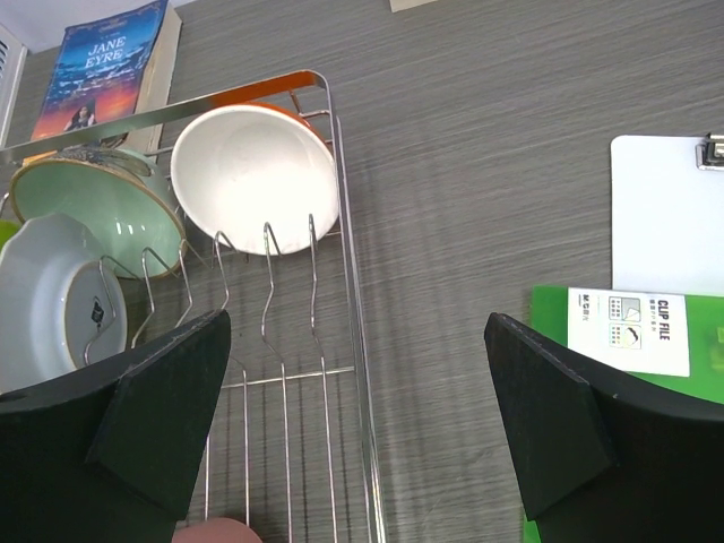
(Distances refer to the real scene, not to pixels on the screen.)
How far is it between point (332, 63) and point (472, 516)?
16.52 inches

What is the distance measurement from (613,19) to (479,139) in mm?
171

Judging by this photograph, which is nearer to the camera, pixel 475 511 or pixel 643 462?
pixel 643 462

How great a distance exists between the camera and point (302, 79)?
30.2 centimetres

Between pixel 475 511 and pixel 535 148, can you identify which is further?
pixel 535 148

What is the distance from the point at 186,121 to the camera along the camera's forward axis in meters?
0.467

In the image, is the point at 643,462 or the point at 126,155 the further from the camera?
the point at 126,155

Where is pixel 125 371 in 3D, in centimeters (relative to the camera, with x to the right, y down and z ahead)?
(-4.9, 2.1, 9.0)

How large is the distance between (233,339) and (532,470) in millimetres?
294

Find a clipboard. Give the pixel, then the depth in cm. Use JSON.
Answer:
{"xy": [668, 216], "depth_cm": 32.1}

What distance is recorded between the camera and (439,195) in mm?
371

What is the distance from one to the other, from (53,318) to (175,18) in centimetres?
41.5

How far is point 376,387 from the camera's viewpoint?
32.5 centimetres

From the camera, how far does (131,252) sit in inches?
14.03

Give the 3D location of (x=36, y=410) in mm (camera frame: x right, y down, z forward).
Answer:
(-48, 20, 64)

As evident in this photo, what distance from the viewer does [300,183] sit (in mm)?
307

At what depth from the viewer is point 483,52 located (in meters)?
0.415

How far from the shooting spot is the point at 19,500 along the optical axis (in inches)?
2.46
